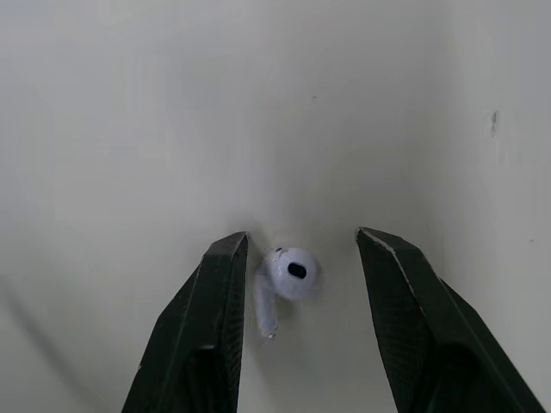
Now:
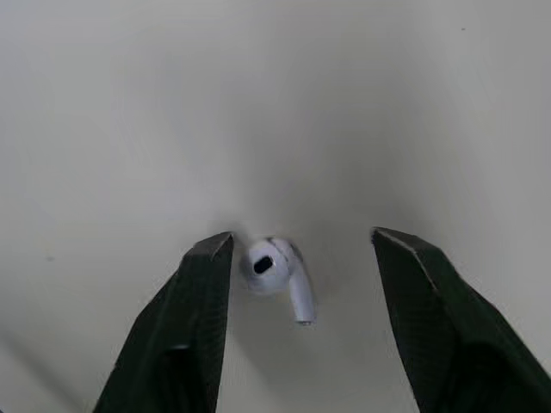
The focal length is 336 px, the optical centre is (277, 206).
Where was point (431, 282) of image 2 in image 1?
on the gripper
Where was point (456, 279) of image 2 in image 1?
on the gripper
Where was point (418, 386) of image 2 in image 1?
on the gripper
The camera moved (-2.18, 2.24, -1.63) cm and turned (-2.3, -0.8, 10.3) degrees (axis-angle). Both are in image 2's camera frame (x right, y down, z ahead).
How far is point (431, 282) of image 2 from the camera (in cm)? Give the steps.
Same point in image 1: it moves with the camera, so can't triangulate
Estimated depth ≈ 6.7 cm
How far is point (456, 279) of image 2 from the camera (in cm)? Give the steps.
Same point in image 1: it moves with the camera, so can't triangulate
Estimated depth ≈ 6.8 cm
